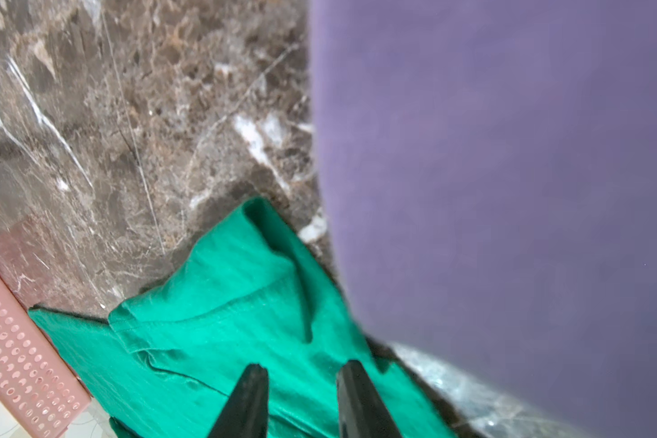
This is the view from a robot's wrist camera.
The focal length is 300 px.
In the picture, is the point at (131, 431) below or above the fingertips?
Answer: The point at (131, 431) appears below the fingertips in the picture.
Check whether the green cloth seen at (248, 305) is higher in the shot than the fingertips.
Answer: Yes.
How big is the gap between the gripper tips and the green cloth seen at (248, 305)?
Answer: About 3.7cm straight-line.
